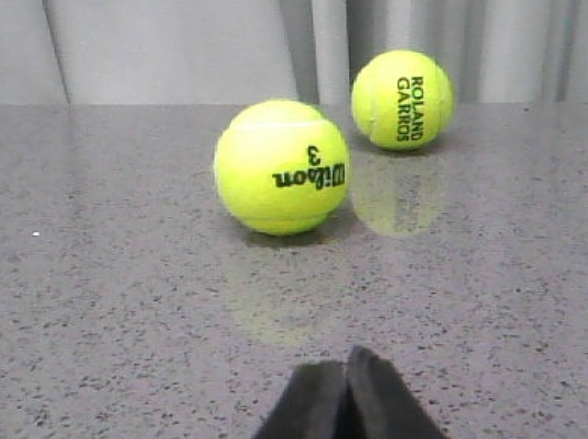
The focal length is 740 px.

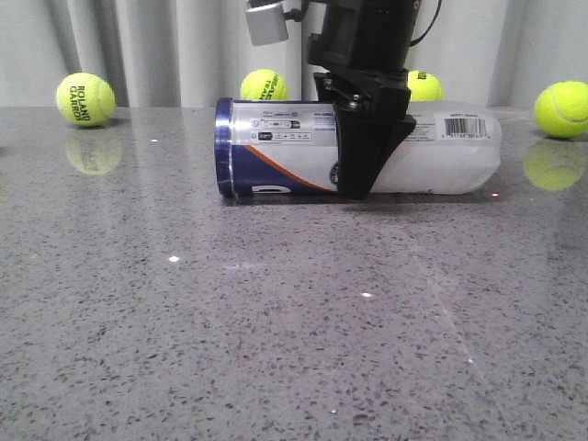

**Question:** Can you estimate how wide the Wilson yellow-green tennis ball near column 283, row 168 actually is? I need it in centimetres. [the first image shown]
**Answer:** 6.7

